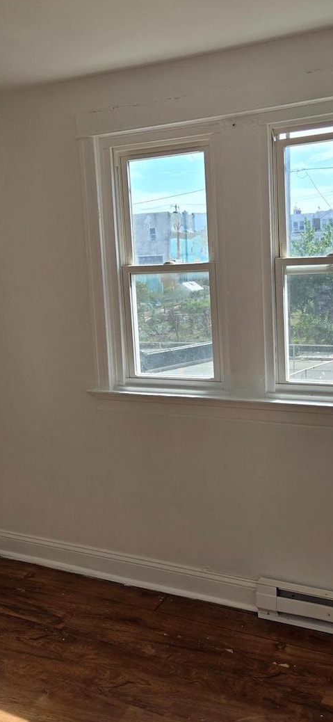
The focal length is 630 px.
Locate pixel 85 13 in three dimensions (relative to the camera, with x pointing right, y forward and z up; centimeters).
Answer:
(-30, 226, 127)

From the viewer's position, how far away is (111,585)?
3.37m

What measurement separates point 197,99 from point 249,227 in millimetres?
637

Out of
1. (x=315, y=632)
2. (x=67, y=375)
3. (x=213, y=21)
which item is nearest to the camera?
(x=213, y=21)

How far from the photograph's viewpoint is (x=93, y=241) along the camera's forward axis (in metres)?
3.19

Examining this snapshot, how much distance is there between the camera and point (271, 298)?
284cm

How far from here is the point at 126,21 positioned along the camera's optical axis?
2.36m

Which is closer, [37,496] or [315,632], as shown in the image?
[315,632]

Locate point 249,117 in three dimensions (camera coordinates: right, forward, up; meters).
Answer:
(0.37, 2.76, 1.08)

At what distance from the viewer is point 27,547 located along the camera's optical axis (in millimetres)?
3706

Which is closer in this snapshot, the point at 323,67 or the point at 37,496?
the point at 323,67

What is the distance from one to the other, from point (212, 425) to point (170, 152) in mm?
1342

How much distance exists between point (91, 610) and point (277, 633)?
0.92 meters

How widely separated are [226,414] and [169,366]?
0.41 m

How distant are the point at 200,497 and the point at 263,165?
5.30 feet

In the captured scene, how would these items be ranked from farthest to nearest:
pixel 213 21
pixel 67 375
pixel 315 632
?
pixel 67 375, pixel 315 632, pixel 213 21

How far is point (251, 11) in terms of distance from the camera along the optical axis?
2.31m

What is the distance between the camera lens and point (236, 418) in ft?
9.77

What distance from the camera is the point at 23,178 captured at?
332cm

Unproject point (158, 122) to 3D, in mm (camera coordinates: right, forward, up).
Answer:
(-39, 2929, 1125)

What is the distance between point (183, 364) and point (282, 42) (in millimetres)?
1527

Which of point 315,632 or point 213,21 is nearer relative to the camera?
point 213,21

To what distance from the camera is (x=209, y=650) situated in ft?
9.01
